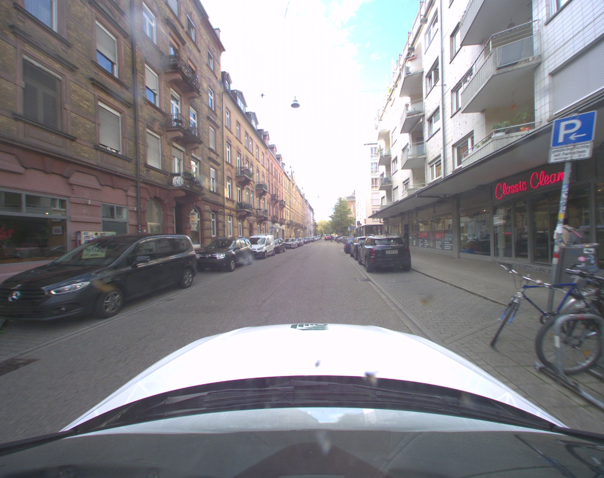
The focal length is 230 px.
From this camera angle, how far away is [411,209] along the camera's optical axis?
739 inches

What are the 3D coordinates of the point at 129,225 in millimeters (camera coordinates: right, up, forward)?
(-8495, 598, 10855)

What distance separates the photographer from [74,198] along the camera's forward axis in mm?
8533

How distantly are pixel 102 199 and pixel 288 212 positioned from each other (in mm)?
43775

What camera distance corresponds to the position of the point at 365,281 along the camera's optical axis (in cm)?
782

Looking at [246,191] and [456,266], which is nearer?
[456,266]

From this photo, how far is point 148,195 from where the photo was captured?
11.9m

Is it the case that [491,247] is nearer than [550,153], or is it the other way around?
[550,153]

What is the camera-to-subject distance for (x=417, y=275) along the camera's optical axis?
8.30 metres

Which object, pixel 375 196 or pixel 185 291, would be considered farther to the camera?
pixel 375 196

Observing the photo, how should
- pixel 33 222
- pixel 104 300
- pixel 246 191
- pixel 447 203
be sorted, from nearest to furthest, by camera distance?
pixel 104 300
pixel 33 222
pixel 447 203
pixel 246 191

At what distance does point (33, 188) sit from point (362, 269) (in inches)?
484

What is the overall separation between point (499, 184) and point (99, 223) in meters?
16.2

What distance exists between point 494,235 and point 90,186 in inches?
658

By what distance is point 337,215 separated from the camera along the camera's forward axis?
64797 millimetres

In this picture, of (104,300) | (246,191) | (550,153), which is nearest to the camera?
(550,153)

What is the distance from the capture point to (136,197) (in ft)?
37.0

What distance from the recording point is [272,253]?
19445 millimetres

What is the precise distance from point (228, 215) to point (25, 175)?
15120 mm

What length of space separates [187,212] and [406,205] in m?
15.4

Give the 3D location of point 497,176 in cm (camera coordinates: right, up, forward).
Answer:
(730, 231, 862)

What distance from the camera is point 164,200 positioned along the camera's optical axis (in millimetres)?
13069

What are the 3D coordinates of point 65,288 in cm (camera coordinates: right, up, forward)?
(-469, -98, 440)
